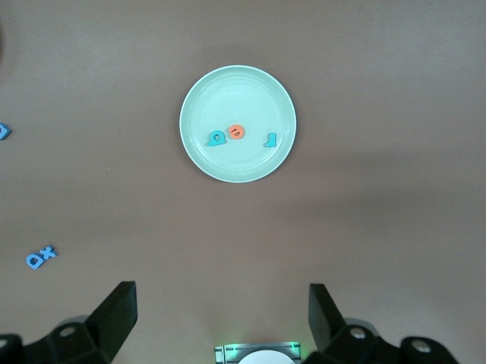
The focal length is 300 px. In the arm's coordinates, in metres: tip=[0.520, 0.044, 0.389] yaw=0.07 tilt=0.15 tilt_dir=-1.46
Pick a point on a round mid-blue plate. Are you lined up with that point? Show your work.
Round mid-blue plate: at (235, 95)
Spot straight below the gripper: (235, 161)
Gap right in the image: about 0.002 m
Gap up in the image: about 0.115 m
Image right, in the arm's axes = (cos(yaw), sin(yaw)) = (cos(0.07), sin(0.07)) = (0.998, 0.070)
Image up, in the arm's axes = (-sin(yaw), cos(yaw)) = (-0.070, 0.998)
Move = gap right * image right + gap up * image up = 0.002 * (0.998, 0.070) + 0.115 * (-0.070, 0.998) = (-0.006, 0.115) m
New position = tip + move = (0.520, 0.044) + (-0.006, 0.115) = (0.514, 0.159) m
Distance to move = sqrt((-0.006)^2 + 0.115^2) = 0.115 m
Lined up (within 0.02 m)? 0.115 >= 0.02, so no
